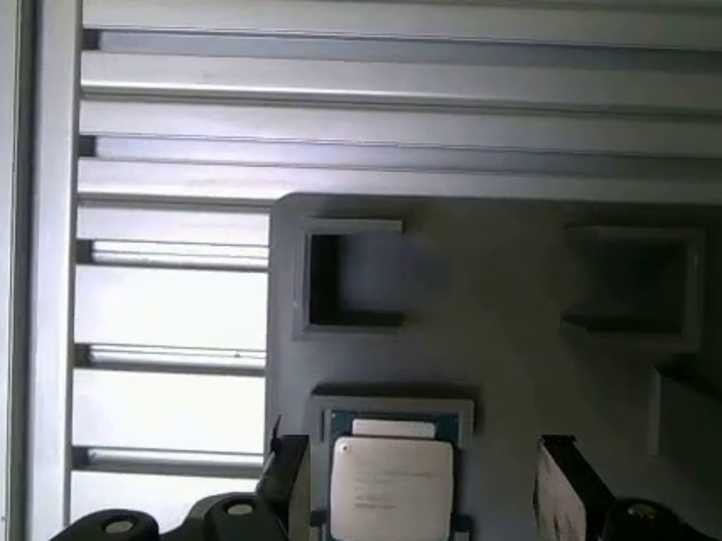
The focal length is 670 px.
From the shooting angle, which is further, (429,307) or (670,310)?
(429,307)

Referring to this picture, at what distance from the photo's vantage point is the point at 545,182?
9.62 inches

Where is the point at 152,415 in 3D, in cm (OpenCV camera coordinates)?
(-7.9, 5.5, 25.6)

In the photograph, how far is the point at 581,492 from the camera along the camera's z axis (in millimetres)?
120

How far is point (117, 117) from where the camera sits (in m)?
0.25

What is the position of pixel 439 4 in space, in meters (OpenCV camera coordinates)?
(0.029, -0.099, 0.244)

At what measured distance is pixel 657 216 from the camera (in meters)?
0.24

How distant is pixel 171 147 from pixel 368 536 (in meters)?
0.16

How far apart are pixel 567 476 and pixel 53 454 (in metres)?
0.21

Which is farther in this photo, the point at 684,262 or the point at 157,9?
the point at 157,9

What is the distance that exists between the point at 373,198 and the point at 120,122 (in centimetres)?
9.9

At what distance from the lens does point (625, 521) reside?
104mm

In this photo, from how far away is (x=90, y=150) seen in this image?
252 millimetres

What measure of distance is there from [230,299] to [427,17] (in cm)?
12.8

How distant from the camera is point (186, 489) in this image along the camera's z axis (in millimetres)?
257

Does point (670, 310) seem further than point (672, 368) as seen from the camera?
No

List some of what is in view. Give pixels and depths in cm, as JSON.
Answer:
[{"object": "cpu", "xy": [388, 496], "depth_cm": 23.2}]

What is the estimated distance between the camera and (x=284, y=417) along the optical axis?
24.6 cm
